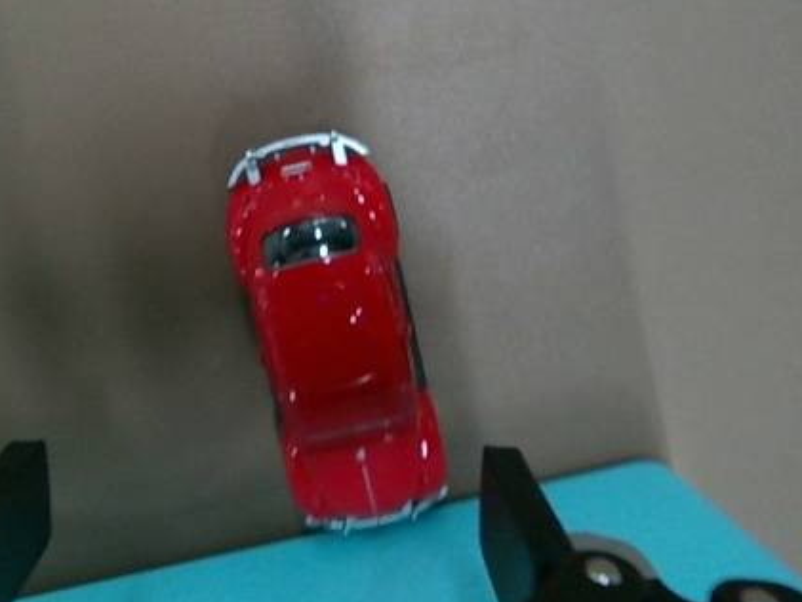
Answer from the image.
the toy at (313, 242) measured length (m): 0.108
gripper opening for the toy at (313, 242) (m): 0.039
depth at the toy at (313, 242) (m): 0.180
